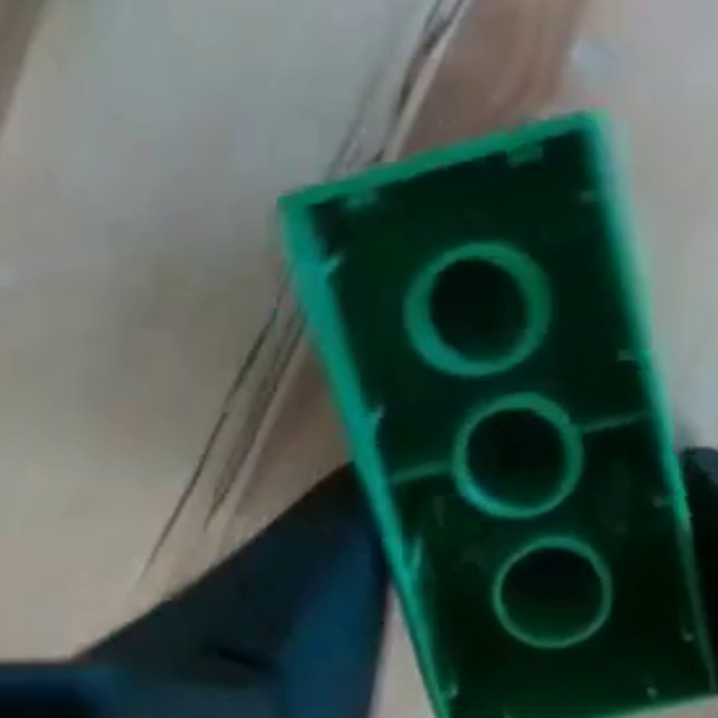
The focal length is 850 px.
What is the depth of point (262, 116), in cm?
10.0
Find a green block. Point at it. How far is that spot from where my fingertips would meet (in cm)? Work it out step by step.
Where the fingertips would meet: at (542, 485), depth ~ 10.9 cm
Green block: at (458, 249), depth ~ 8.1 cm
Forward = object depth - fingertip depth = 8.1 - 10.9 = -2.8 cm
Right of the fingertips ~ -1.1 cm
Down from the fingertips ~ -2.7 cm
Straight-line distance = sqrt(forward**2 + right**2 + down**2) = sqrt((-2.8)**2 + (-1.1)**2 + (-2.7)**2) = 4.0 cm
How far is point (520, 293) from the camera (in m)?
0.084
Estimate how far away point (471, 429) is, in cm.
8.5
